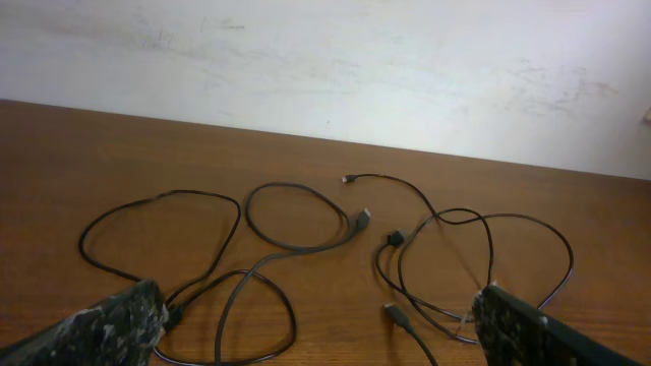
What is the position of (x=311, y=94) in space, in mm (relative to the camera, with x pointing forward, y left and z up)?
(594, 26, 161)

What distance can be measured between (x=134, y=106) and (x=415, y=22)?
50.0 centimetres

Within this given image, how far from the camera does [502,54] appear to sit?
60.3 cm

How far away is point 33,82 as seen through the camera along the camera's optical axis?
0.53 meters

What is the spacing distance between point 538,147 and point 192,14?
0.73m

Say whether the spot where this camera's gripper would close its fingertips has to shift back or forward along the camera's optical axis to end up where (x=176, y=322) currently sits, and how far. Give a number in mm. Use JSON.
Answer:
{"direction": "forward", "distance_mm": 165}

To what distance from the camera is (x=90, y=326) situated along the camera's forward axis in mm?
66

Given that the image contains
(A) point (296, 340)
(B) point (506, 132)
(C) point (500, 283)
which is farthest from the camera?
(B) point (506, 132)

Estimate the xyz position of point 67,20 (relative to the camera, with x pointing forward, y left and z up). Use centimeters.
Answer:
(48.8, 38.6, 24.4)

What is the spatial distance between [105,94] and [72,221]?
30.8 centimetres

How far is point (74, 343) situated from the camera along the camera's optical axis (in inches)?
2.42

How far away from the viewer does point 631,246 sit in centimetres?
51.1

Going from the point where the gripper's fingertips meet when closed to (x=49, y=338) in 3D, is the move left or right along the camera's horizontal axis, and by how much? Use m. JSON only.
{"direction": "left", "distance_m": 0.051}

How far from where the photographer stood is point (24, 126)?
1.547ft

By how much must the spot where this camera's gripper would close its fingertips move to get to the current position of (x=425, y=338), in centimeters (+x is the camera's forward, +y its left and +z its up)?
(20.0, -9.0, -10.5)

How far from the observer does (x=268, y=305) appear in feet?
0.96

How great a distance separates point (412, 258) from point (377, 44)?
37.3 centimetres

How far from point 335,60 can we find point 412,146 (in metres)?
0.24

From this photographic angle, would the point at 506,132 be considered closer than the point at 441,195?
No

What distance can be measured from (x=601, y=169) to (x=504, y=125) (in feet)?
1.02

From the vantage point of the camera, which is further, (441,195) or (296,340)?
(441,195)

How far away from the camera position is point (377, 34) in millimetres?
557

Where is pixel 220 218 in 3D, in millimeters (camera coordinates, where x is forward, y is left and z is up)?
(381, 122, -40)

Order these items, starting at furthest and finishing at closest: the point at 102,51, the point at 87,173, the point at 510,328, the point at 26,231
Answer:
the point at 102,51
the point at 87,173
the point at 26,231
the point at 510,328

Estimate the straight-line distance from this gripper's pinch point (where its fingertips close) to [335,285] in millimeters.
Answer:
242

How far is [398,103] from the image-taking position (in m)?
0.62

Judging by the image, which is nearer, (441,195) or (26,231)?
(26,231)
